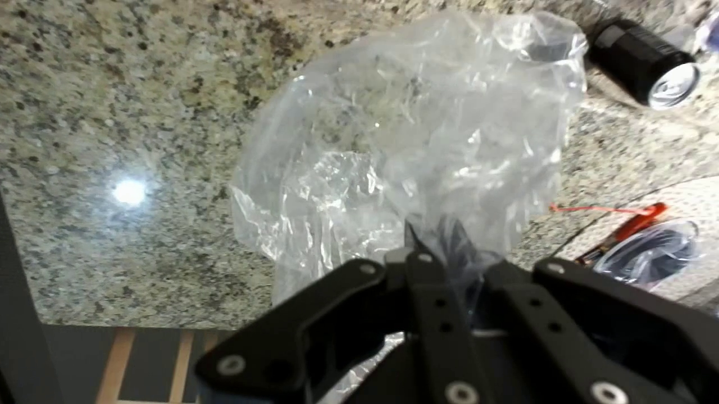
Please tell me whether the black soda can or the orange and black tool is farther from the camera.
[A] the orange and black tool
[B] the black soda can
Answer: A
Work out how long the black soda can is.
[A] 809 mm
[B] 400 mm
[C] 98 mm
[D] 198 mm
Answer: C
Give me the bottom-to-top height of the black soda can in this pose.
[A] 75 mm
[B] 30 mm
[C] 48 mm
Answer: A
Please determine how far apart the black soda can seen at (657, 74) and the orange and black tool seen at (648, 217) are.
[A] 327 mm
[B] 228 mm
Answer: A
